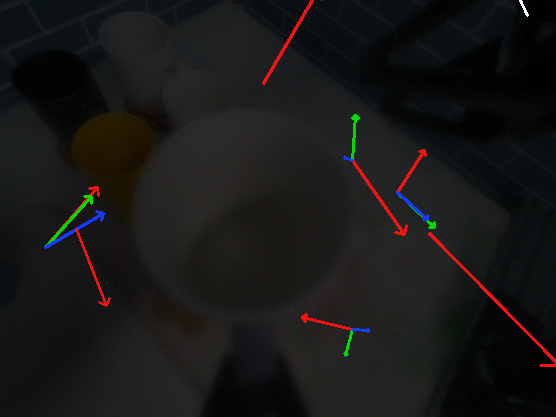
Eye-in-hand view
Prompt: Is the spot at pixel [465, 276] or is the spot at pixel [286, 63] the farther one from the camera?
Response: spot at pixel [286, 63]

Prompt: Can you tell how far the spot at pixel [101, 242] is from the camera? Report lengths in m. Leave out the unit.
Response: 0.288

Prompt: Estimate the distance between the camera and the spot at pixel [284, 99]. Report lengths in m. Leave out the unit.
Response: 0.469

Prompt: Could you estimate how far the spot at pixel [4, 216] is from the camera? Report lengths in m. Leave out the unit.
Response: 0.273

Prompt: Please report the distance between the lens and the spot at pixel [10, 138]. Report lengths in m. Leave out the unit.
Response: 0.320

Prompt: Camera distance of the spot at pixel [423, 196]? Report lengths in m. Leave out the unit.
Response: 0.439

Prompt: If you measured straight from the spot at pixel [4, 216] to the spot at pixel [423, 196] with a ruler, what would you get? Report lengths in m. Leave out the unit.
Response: 0.636

